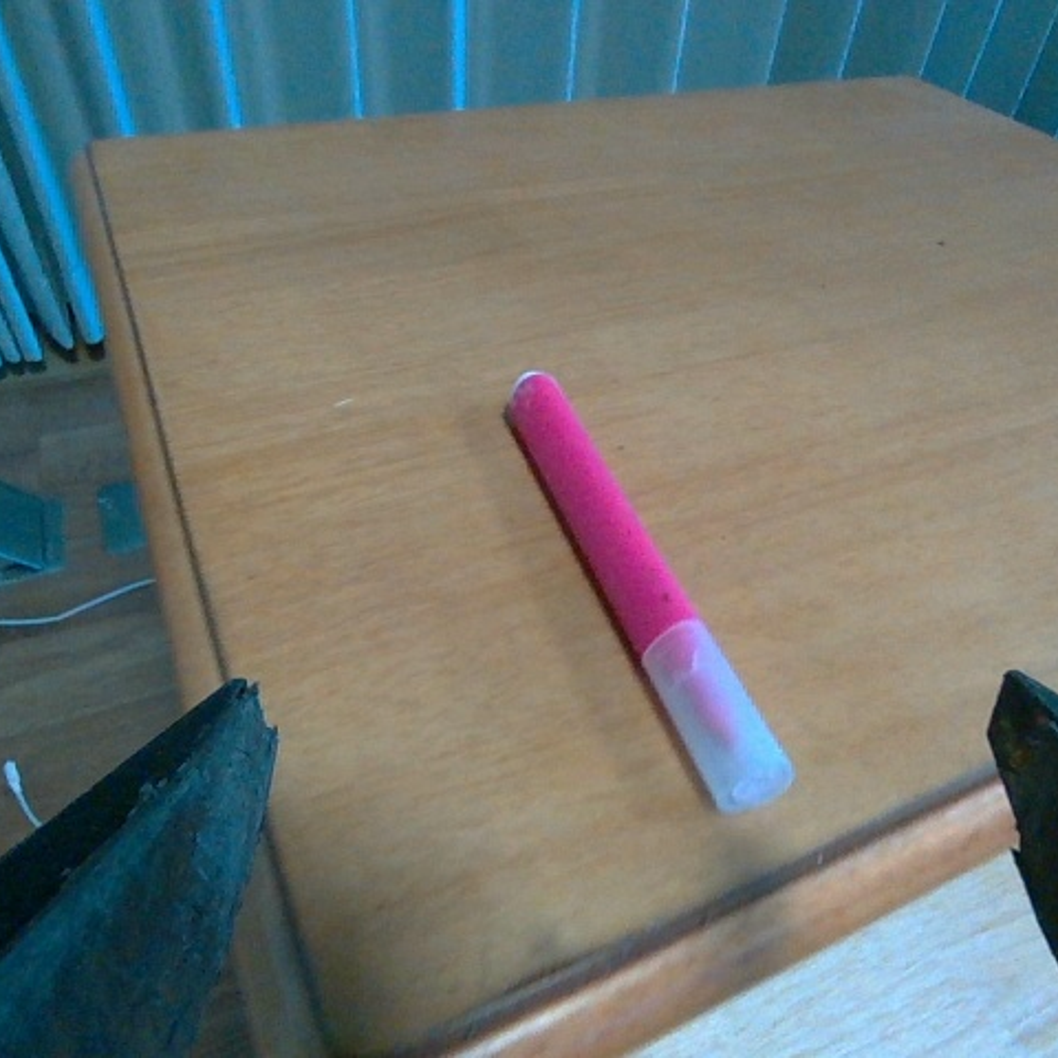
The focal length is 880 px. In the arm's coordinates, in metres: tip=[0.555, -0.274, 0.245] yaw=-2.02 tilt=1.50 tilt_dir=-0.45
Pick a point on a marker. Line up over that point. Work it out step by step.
Marker: pixel (613, 545)
Spot straight below the gripper: (573, 1008)
Gap right in the image ≈ 0.010 m
Gap up in the image ≈ 0.090 m
Image right, in the arm's axes = (cos(yaw), sin(yaw)) = (cos(-2.02), sin(-2.02)) = (-0.434, -0.901)
Image up, in the arm's axes = (-sin(yaw), cos(yaw)) = (0.901, -0.434)
Move = gap right * image right + gap up * image up = 0.010 * (-0.434, -0.901) + 0.090 * (0.901, -0.434) = (0.077, -0.048) m
Goal = tip + move = (0.555, -0.274) + (0.077, -0.048) = (0.632, -0.322) m
Length of the move = sqrt(0.077^2 + (-0.048)^2) = 0.091 m
Lined up before the move (within 0.02 m)? 0.091 >= 0.02, so no
